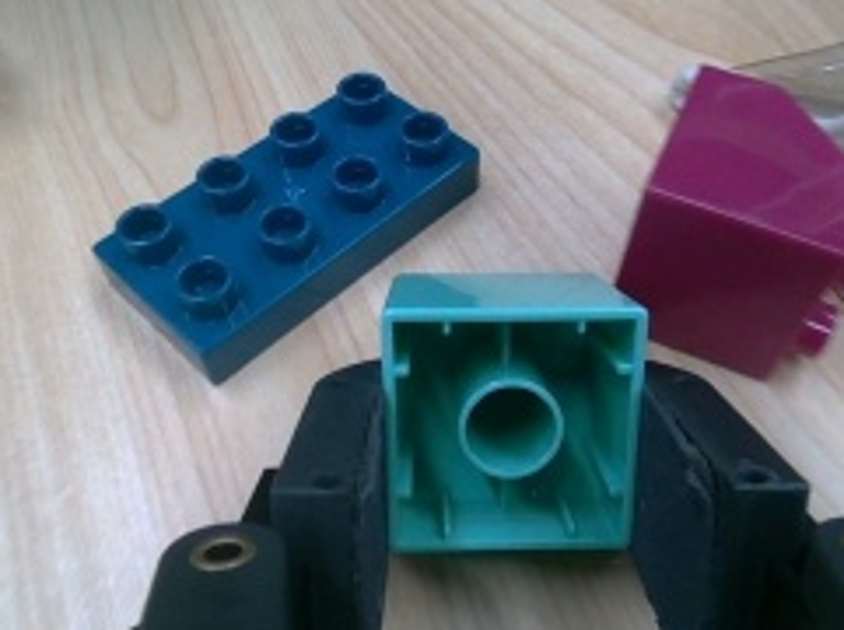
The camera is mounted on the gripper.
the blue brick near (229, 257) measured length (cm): 5.9
